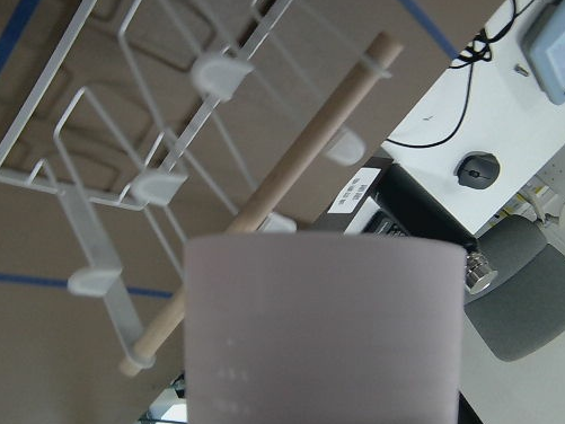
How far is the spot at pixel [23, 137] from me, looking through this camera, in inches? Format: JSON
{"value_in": 14.5}
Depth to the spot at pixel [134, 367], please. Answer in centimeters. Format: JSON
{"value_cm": 31.5}
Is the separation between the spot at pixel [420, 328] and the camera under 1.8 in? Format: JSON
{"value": false}
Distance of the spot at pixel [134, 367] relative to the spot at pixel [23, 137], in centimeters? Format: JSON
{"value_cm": 18.5}
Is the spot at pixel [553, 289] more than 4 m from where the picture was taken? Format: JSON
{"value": false}
